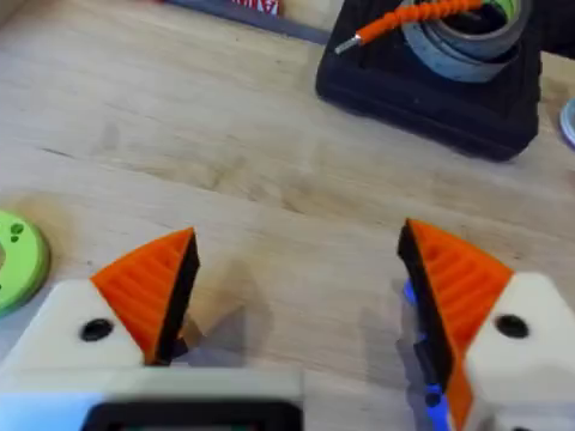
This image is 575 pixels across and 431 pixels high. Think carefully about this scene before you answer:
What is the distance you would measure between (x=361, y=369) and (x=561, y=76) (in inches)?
17.96

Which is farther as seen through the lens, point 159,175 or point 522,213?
point 522,213

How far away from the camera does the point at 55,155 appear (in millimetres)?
409

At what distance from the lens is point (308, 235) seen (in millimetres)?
414

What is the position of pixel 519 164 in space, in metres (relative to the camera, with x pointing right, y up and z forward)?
(0.259, 0.057, 0.484)

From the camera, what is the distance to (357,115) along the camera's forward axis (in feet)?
1.567

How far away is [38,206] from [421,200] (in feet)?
1.181

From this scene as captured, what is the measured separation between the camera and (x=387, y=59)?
435mm

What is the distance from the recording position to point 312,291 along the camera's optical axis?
39.3 centimetres

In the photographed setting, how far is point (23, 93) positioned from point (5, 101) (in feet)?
0.056

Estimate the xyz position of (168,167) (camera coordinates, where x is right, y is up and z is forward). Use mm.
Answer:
(-114, 47, 421)

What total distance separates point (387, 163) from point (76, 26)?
36.4 centimetres

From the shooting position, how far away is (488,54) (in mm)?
425

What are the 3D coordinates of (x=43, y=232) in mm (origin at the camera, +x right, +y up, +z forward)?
(-209, -15, 379)

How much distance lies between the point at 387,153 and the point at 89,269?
0.309 meters

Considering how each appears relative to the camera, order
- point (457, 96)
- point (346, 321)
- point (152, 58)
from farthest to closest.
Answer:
1. point (152, 58)
2. point (457, 96)
3. point (346, 321)

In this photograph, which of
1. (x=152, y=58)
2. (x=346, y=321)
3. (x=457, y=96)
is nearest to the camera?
(x=346, y=321)

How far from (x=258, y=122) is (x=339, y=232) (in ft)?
0.472

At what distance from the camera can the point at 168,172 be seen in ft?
1.373

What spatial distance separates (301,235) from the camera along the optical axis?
41.3 cm

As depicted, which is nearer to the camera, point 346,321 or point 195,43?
point 346,321

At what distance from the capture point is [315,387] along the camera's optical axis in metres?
0.362
